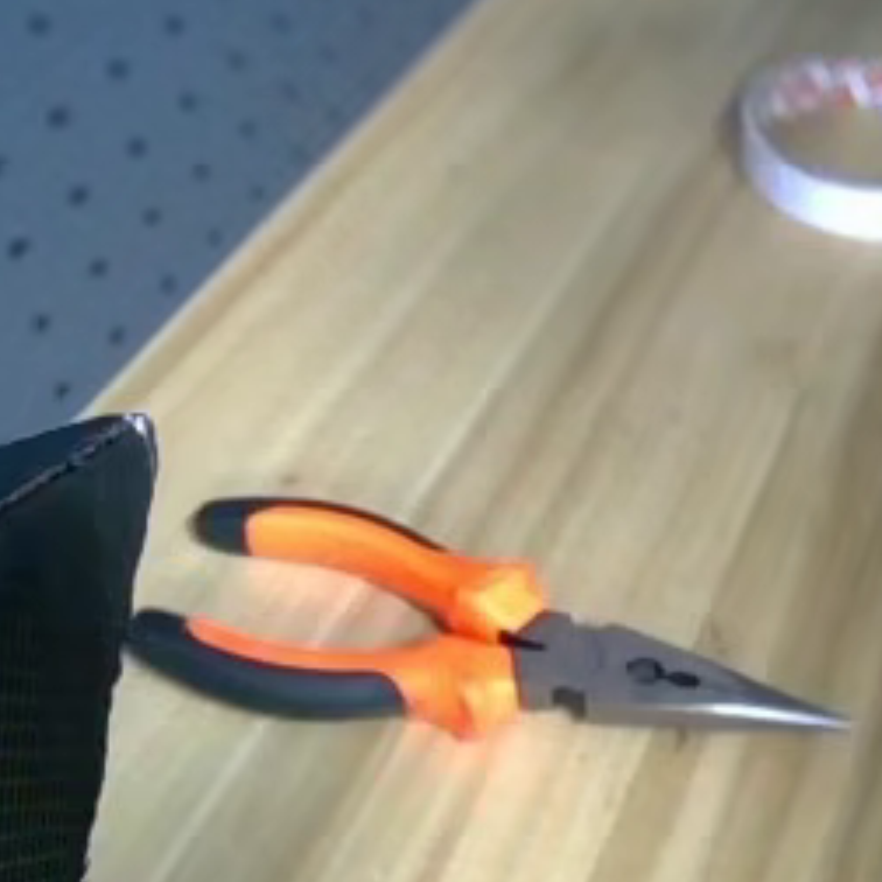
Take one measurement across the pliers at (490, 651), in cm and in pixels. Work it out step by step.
Physical size ≈ 3.8 cm
Endpoints: (481, 732), (501, 561)
Apparent size = √((501 - 481)² + (732 - 561)²) = 172 px
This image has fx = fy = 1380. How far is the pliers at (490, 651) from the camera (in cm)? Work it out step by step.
Distance = focal length × physical size / apparent size = 1380 × 3.8 / 172 = 30.5 cm
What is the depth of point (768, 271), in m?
0.412
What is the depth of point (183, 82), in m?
0.391
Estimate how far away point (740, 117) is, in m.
0.476
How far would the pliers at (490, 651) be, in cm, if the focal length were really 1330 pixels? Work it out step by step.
Distance = focal length × physical size / apparent size = 1330 × 3.8 / 172 = 29.4 cm
